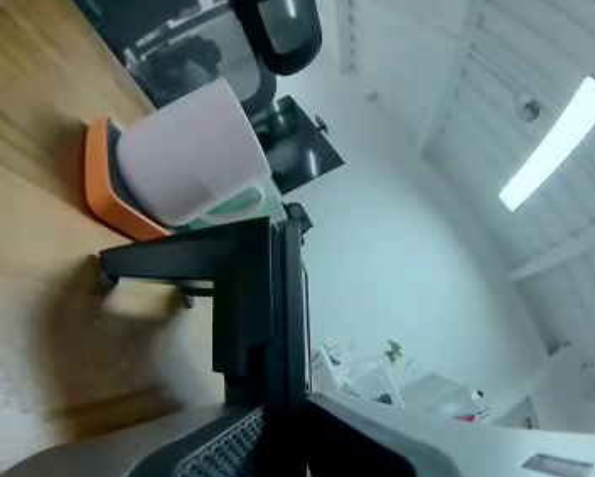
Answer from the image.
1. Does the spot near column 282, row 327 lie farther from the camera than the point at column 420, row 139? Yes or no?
no
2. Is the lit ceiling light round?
No, the lit ceiling light is a long, straight strip.
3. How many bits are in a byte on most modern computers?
Eight bits
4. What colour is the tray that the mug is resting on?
Orange
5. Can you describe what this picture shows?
A tilted wide-angle view of a room with a white ceiling, showing a pale mug on an orange base on a wooden surface, with black gripper parts in front.
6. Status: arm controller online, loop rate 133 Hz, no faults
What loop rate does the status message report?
133 Hz
